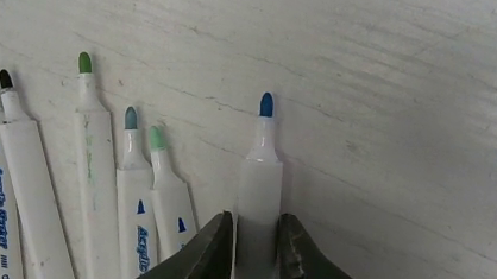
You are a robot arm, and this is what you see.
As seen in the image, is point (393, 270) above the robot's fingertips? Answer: No
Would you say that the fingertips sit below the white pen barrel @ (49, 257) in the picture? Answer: No
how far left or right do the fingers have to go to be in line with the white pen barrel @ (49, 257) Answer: Left 7.7 centimeters
